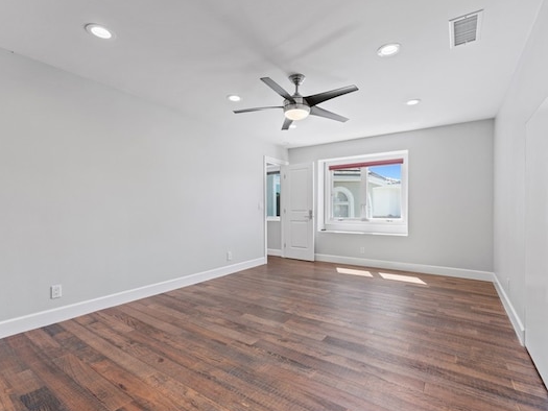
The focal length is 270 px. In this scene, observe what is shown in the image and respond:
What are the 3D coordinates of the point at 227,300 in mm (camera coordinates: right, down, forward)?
(-577, 1194, 3342)

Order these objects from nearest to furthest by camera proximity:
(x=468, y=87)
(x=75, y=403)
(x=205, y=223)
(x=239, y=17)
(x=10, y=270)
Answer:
(x=75, y=403) < (x=239, y=17) < (x=10, y=270) < (x=468, y=87) < (x=205, y=223)

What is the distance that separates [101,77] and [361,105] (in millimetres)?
3110

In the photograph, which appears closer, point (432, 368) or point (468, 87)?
point (432, 368)

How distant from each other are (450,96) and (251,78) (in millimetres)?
2468

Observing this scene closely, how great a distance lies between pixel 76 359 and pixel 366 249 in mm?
4635

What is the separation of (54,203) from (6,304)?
38.5 inches

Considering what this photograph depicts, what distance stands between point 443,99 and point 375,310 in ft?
9.06

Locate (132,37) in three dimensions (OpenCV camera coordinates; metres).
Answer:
(-1.16, -1.38, 2.27)

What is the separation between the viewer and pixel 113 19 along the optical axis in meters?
2.07

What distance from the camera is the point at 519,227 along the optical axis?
2355 millimetres

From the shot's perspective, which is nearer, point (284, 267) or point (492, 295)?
point (492, 295)

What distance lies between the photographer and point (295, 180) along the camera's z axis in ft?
20.0

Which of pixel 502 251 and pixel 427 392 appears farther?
pixel 502 251

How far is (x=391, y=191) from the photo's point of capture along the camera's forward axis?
526 cm

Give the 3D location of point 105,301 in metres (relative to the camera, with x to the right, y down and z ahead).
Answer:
(-1.92, 1.11, 3.12)

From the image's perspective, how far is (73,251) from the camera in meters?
2.90

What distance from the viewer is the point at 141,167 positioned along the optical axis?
11.6ft

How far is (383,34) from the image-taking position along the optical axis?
216 centimetres

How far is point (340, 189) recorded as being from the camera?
234 inches

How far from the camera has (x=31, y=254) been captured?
2.63m

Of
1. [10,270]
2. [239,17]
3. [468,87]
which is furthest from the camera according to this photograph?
[468,87]

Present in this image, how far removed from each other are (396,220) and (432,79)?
113 inches
